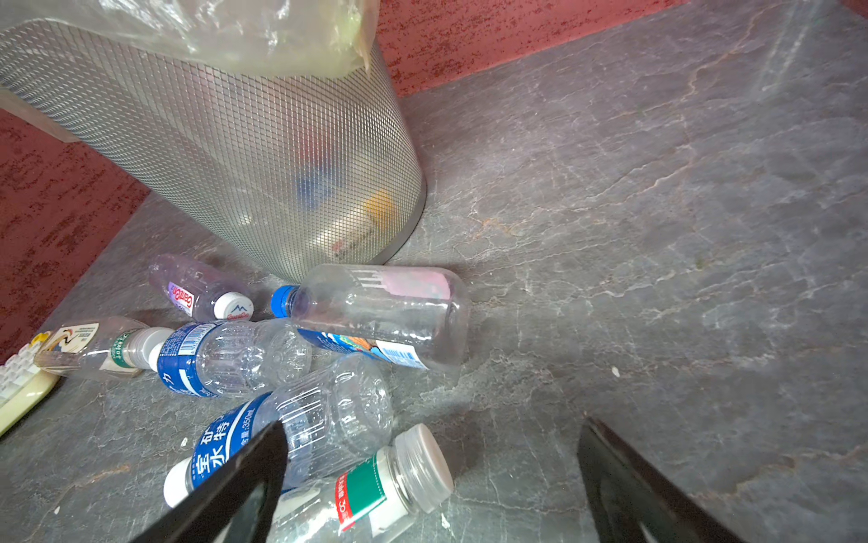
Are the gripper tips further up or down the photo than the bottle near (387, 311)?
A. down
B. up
A

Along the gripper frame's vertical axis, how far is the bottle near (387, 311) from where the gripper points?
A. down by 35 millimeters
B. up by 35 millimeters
A

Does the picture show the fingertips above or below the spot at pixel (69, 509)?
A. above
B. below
A

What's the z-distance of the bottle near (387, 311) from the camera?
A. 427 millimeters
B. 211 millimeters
B

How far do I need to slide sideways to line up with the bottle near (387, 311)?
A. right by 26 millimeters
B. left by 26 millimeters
B

